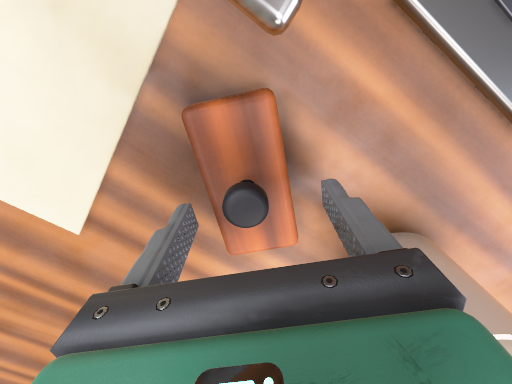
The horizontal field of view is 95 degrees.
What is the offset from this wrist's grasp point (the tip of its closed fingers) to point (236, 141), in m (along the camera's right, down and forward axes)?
(-0.013, -0.040, -0.016)

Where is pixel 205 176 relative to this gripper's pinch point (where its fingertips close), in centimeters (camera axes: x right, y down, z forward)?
(-3.5, -1.9, -0.4)

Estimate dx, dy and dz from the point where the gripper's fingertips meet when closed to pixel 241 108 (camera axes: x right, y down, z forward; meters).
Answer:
(-0.009, -0.058, -0.025)

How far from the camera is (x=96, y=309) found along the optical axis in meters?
0.075

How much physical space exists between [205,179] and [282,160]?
5.4 centimetres

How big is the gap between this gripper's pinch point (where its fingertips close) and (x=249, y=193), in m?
0.033

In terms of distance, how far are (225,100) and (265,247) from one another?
0.113 metres

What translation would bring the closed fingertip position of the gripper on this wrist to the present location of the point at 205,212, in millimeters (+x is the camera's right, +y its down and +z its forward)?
(-44, 9, 36)

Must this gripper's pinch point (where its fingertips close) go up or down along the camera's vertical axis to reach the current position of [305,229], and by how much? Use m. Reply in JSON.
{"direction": "down", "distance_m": 0.025}

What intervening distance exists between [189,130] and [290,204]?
8.6cm

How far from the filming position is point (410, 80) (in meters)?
0.155

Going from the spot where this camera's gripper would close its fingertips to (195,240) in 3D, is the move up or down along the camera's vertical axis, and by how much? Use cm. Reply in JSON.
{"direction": "down", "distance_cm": 3.6}

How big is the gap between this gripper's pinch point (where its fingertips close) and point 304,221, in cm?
6.1

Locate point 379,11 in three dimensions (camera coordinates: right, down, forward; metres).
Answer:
(0.073, -0.106, 0.138)

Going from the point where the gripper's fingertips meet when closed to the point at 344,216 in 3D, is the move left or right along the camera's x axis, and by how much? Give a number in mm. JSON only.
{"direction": "right", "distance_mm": 43}

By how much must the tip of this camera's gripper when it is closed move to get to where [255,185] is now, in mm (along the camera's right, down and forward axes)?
(-1, -12, -26)

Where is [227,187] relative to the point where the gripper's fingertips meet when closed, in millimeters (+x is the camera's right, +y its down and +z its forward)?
(-21, -11, -1)

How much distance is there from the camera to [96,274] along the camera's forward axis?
9.21 inches

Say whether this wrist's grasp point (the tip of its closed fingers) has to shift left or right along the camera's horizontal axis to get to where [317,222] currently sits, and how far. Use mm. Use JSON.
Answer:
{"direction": "right", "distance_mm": 53}

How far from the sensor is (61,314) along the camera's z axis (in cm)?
26.1
